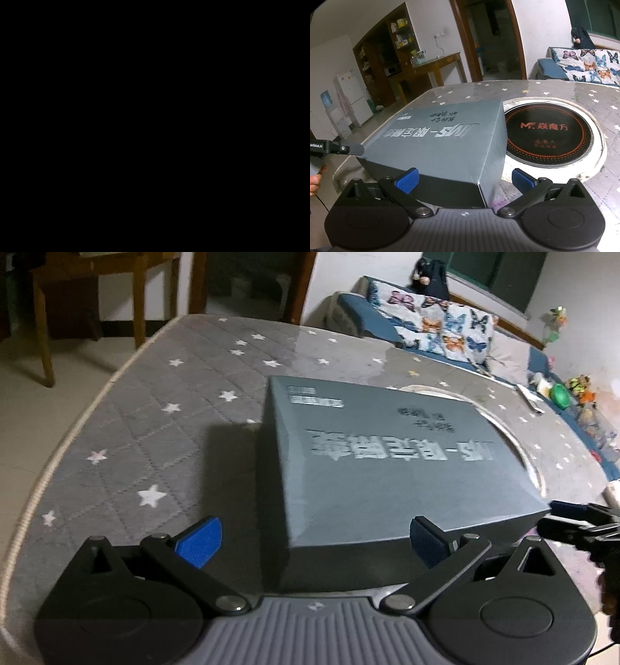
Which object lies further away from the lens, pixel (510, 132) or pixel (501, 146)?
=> pixel (510, 132)
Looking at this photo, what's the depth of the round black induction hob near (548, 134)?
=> 10.5 inches
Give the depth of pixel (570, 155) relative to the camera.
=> 8.1 inches
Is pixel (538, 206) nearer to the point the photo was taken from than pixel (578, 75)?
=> yes
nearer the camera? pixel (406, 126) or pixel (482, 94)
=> pixel (406, 126)
